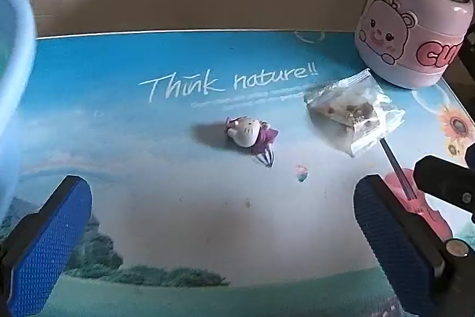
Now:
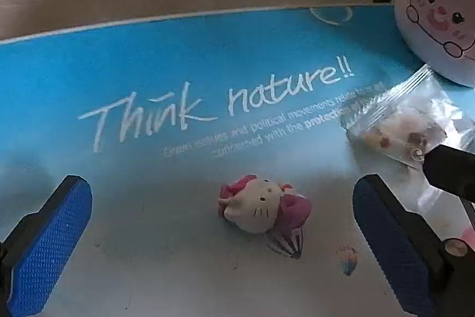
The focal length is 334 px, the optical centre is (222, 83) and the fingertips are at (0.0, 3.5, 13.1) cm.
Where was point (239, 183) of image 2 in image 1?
[237, 118]
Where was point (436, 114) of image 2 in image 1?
[368, 96]
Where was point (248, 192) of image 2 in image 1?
[242, 122]
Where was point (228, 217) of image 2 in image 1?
[229, 134]
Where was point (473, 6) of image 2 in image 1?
[399, 28]
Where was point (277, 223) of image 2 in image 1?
[257, 141]
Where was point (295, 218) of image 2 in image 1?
[268, 139]
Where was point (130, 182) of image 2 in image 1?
[172, 119]
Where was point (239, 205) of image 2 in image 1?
[236, 128]
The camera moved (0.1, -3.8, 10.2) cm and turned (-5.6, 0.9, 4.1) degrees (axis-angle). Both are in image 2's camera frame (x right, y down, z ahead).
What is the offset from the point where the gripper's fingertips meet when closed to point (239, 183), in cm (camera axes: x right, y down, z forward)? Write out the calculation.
Match in image 1: (237, 118)
Lens distortion: small
Corrected for the turn = (237, 118) rotated by (5.6, -0.9, -4.1) degrees = (233, 84)
Disparity in y = 84 − 183 = -99 px
Pixels from centre = 84 − 83 = 1 px
Depth = (focal length × move down − pixels from centre × move ahead) / disparity = (334 × (-3.8) − 1 × 10.2) / (-99) = (-1269.2 − 10.2) / (-99) = -1279.4 / (-99) = 12.9 cm
Right of the camera = (x − centre x) × depth / focal length = (239 − 222) × 12.9 / 334 = 0.7 cm
Down from the camera = (y − centre y) × depth / focal length = (183 − 83) × 12.9 / 334 = 3.9 cm
Offset = (right, down, depth) − fingertips = (0.7, 3.9, 12.9) − (0.0, 3.5, 13.1) = (0.7, 0.4, -0.2) cm
Would the fingertips close on that exact spot? yes
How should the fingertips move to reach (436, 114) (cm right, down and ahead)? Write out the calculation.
Match in image 1: (368, 96)
Lens distortion: too large to triangulate
Depth by eye ≈ 14.5 cm
Right of the camera ≈ 11.0 cm
Down from the camera ≈ 1.6 cm
Offset = (right, down, depth) − fingertips = (11.0, 1.6, 14.5) − (0.0, 3.5, 13.1) = (11.0, -1.9, 1.4) cm
Would the fingertips close on that exact spot? no
